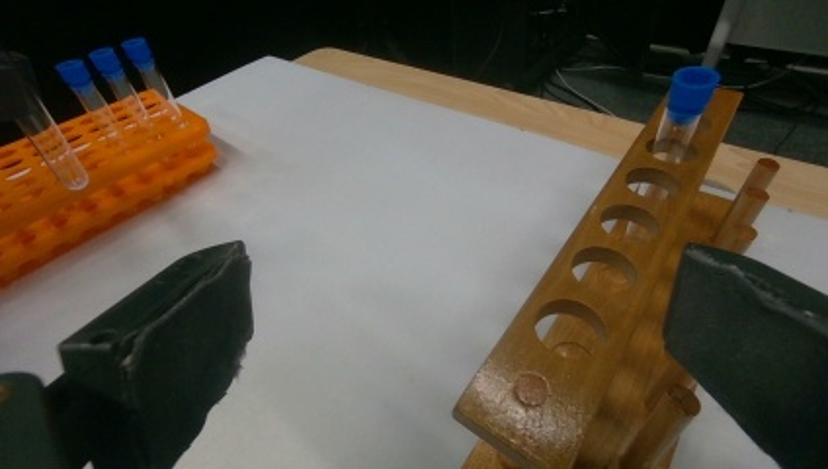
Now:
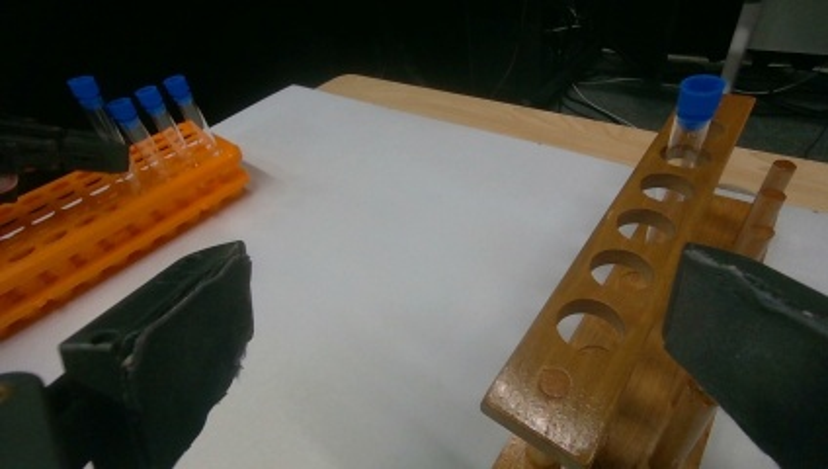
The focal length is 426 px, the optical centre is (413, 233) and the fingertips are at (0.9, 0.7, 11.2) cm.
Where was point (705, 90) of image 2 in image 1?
[699, 83]
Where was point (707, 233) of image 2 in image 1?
[690, 231]
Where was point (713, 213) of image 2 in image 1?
[695, 210]
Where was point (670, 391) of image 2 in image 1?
[644, 392]
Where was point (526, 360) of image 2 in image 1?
[502, 365]
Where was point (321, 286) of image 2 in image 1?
[293, 272]
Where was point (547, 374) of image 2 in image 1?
[524, 380]
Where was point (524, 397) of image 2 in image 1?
[499, 405]
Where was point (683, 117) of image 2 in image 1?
[673, 110]
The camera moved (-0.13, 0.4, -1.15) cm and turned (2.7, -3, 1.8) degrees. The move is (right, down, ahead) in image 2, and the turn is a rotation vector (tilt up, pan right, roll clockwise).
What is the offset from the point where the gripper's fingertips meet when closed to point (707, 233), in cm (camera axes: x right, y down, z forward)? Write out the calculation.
In image 1: (690, 231)
Lens distortion: small, but the parallax is too slight for a reliable depth
Depth by eye ≈ 26.1 cm
Right of the camera ≈ 18.2 cm
Down from the camera ≈ 0.0 cm
From the fingertips = (right, down, depth) − fingertips = (18.2, 0.0, 26.1) − (0.9, 0.7, 11.2) = (17.3, -0.7, 14.9) cm
If I closed now, would that point be between the fingertips? no
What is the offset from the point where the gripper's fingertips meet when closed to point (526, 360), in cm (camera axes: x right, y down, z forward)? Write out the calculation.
In image 1: (502, 365)
Lens distortion: small
With the camera's turn undone = (502, 365) rotated by (-2.7, 3, -1.8) degrees = (532, 386)
Shift in y = 386 − 360 = 26 px
Pixels from centre = 386 − 233 = 153 px
Depth = (focal length × move down − pixels from centre × move ahead) ÷ shift = (426 × 0.4 − 153 × (-1.15)) ÷ 26 = (170.4 − (-175.95)) ÷ 26 = 346.35 ÷ 26 = 13.3 cm
Right of the camera = (x − centre x) × depth ÷ focal length = (526 − 413) × 13.3 ÷ 426 = 3.5 cm
Down from the camera = (y − centre y) × depth ÷ focal length = (360 − 233) × 13.3 ÷ 426 = 4.0 cm
From the fingertips = (right, down, depth) − fingertips = (3.5, 4.0, 13.3) − (0.9, 0.7, 11.2) = (2.6, 3.3, 2.1) cm
If I closed now, would that point be between the fingertips? no
